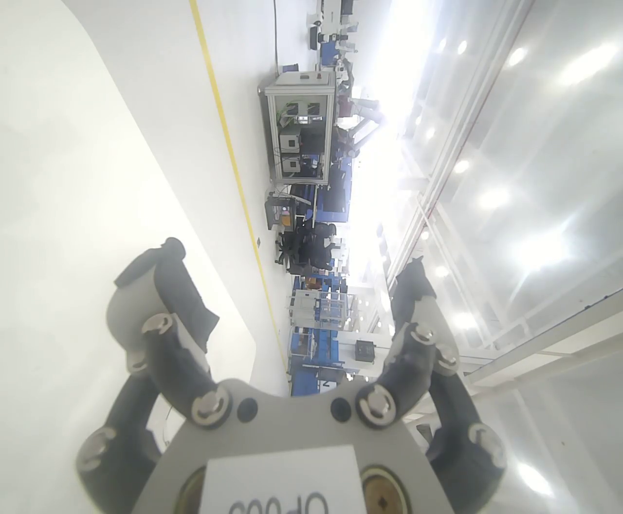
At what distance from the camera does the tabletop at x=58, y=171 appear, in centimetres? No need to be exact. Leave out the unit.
21

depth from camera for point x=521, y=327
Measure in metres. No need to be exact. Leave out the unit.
4.21

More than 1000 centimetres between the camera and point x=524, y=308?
no

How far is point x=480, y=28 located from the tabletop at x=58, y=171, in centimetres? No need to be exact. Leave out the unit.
796

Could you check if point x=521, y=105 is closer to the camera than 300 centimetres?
no

